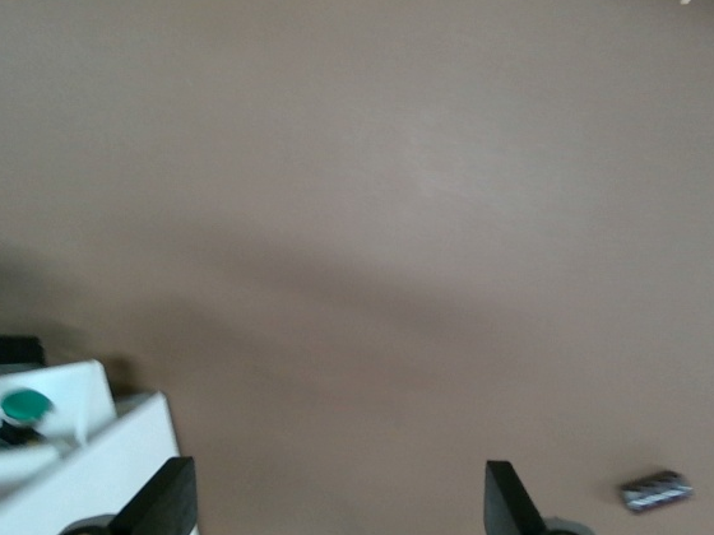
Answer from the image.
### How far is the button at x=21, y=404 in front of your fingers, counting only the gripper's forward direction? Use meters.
0.255 m

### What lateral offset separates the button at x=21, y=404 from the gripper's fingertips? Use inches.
left by 11.6 in

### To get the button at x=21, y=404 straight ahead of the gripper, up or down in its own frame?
down

